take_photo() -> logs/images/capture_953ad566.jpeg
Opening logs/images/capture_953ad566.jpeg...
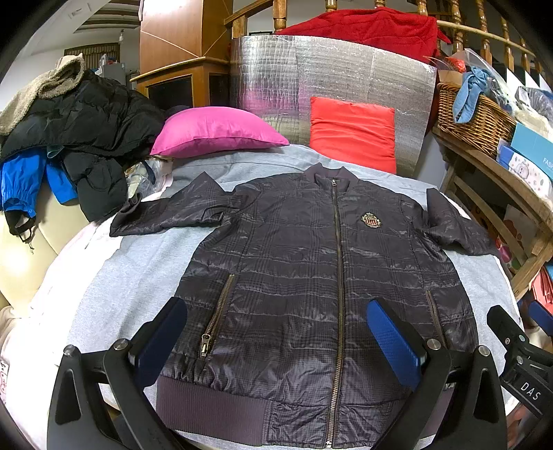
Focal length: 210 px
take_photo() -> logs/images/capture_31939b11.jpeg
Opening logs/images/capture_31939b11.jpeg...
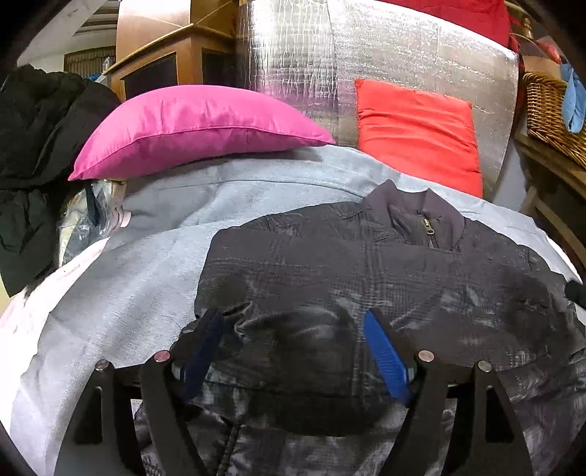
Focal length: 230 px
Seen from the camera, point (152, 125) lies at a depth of twenty-two centimetres.
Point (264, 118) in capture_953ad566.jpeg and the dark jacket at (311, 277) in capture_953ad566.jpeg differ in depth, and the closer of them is the dark jacket at (311, 277) in capture_953ad566.jpeg.
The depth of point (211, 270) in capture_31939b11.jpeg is nineteen centimetres.
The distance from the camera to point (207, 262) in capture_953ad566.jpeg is thirty-three centimetres.
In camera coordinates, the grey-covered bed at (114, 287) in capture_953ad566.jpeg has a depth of thirty-one centimetres.
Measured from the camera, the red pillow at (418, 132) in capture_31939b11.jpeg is forty-seven centimetres away.
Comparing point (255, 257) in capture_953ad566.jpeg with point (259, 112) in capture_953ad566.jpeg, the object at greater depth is point (259, 112) in capture_953ad566.jpeg.
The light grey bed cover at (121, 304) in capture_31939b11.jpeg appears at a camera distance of twenty centimetres.
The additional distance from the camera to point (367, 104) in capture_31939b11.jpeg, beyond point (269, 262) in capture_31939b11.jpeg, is thirty-two centimetres.
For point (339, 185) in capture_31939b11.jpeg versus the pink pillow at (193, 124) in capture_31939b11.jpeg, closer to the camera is the pink pillow at (193, 124) in capture_31939b11.jpeg.
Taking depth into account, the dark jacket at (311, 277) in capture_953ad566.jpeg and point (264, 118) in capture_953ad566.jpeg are ninety-five centimetres apart.
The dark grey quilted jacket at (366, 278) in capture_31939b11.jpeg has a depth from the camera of nineteen centimetres.
